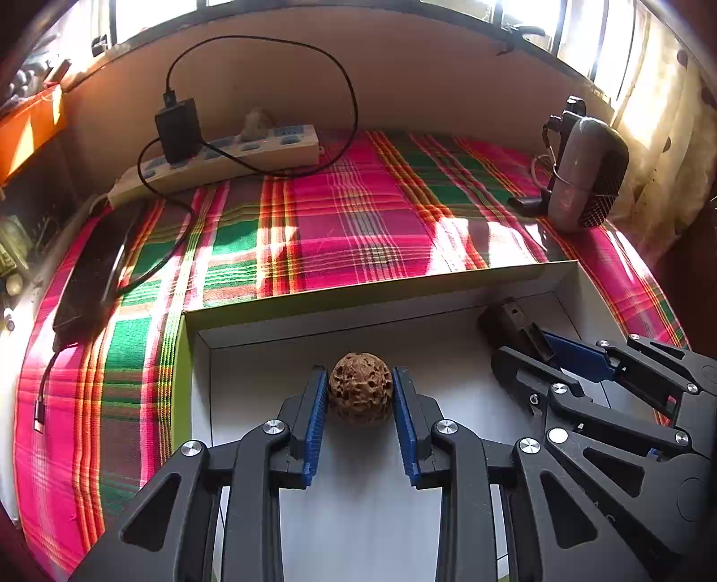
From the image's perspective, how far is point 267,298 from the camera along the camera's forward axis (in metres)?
0.113

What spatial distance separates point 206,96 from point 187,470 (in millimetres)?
400

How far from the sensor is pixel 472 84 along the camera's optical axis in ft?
0.960

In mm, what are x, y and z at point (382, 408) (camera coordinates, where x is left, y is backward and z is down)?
(-10, -106, 42)

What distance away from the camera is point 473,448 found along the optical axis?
0.067m

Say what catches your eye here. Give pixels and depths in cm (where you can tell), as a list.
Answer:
- white power strip (224, 171): 23.3 cm
- white box (381, 287): 12.4 cm
- dark phone (94, 269)
- brown wrinkled walnut (361, 387): 10.3 cm
- black charger (178, 130): 19.9 cm

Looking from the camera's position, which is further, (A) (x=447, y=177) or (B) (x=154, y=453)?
(A) (x=447, y=177)

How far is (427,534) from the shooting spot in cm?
8.7

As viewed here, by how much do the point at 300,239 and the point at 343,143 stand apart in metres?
0.197

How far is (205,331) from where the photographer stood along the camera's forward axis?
0.118 m

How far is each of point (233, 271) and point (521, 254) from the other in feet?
0.726

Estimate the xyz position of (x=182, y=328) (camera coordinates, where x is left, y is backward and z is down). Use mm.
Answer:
(76, -101, 10)

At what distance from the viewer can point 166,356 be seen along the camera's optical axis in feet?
0.417

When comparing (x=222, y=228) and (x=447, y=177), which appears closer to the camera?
(x=222, y=228)

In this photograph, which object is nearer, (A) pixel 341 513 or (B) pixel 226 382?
(A) pixel 341 513

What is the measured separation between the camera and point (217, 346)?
130 millimetres

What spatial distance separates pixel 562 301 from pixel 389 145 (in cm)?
27.1

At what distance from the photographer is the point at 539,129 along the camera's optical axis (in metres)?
0.357
